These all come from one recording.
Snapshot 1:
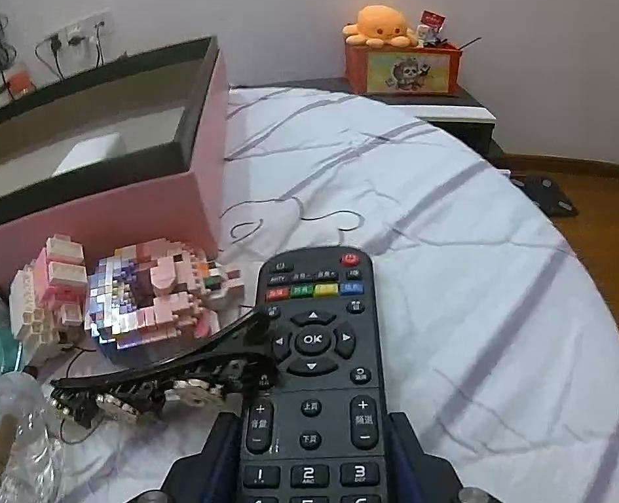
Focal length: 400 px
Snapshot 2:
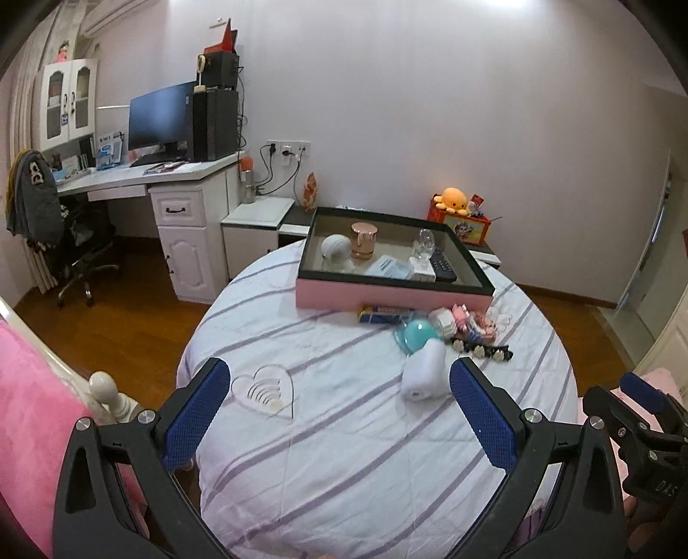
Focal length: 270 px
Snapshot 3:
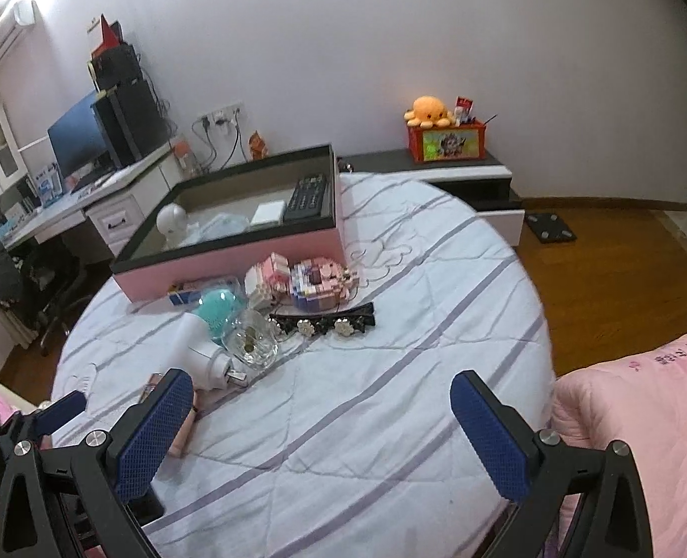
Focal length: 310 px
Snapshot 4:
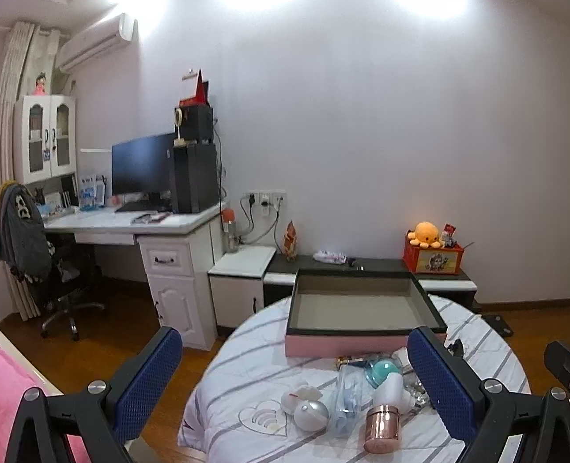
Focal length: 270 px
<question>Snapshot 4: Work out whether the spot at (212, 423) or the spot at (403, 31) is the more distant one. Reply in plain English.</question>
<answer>The spot at (403, 31), I'd say.</answer>
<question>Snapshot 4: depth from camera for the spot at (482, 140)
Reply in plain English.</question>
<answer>Estimated at 1312 mm.</answer>
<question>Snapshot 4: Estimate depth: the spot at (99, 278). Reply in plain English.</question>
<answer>The camera is 1639 mm from the spot at (99, 278).</answer>
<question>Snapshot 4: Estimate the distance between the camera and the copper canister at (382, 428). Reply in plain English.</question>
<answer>240 mm or so.</answer>
